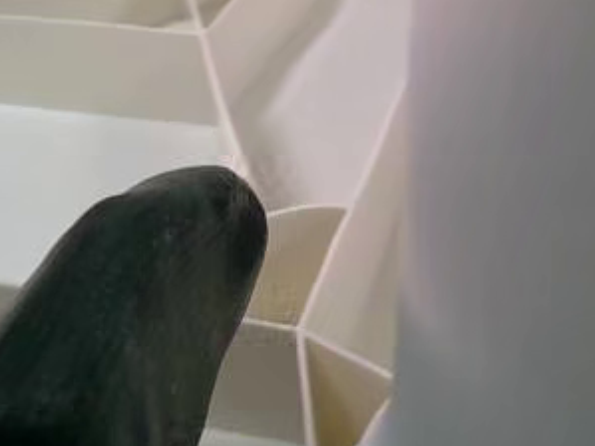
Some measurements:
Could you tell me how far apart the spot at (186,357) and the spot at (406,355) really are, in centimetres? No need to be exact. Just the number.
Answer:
2
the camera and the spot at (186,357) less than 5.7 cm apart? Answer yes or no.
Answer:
No
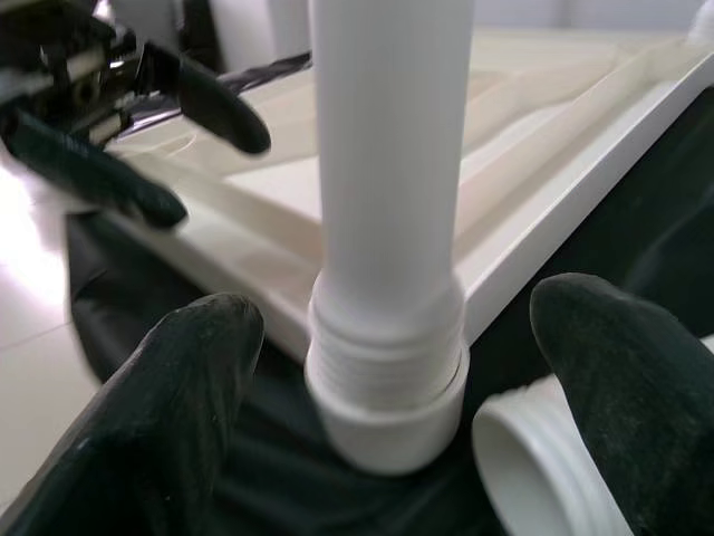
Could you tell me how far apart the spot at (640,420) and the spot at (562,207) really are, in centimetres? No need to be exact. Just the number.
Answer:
16
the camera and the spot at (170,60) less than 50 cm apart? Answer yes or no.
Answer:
Yes
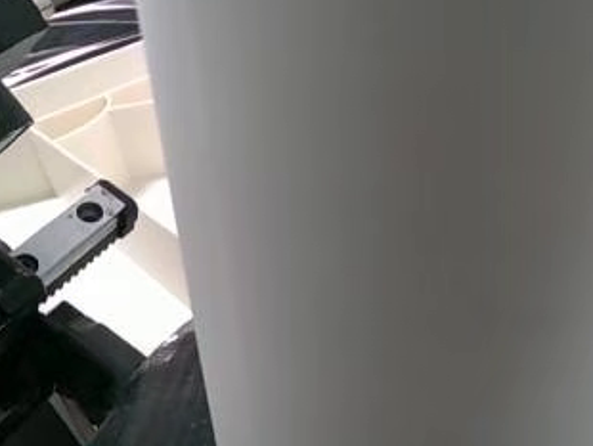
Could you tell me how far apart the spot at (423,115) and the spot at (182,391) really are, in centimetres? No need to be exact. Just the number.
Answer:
3
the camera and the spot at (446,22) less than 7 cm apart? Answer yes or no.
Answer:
Yes
